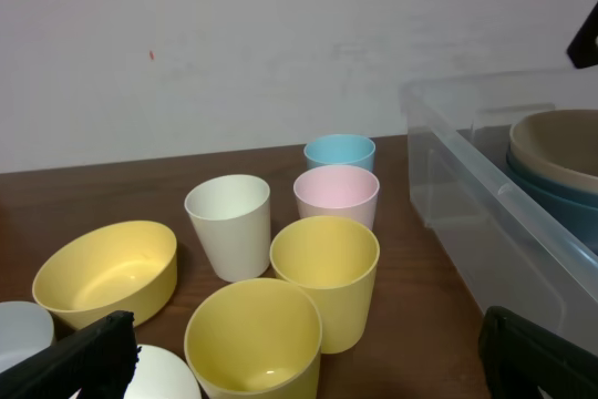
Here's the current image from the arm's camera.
<question>Of the pink cup at (336,188) and the yellow cup at (326,247), which would the gripper's fingertips have to travel a shorter distance to reach?
[1] the pink cup
[2] the yellow cup</question>
<answer>[2] the yellow cup</answer>
<question>To reach the yellow cup at (326,247), does the bowl at (110,273) need to go left or right, judging by the image?
[1] right
[2] left</question>
<answer>[1] right</answer>
<question>The bowl at (110,273) remains still. In the picture, must the pink cup at (336,188) travel down or up to get to it?
[1] down
[2] up</question>
<answer>[1] down</answer>
<question>Advancing 20 inches: do the gripper fingertips pass the bowl at (110,273)?
[1] Yes
[2] No</question>
<answer>[1] Yes</answer>
